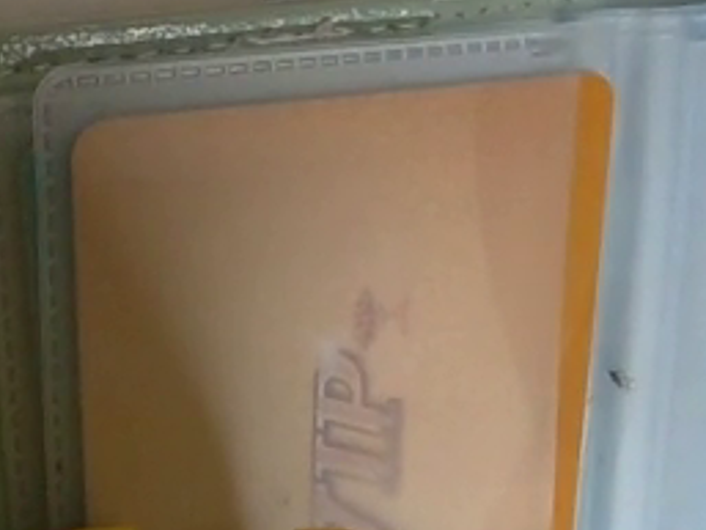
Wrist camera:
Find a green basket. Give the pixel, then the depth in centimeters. This photo doesn't show any green basket.
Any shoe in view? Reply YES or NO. NO.
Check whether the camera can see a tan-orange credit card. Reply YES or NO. YES.
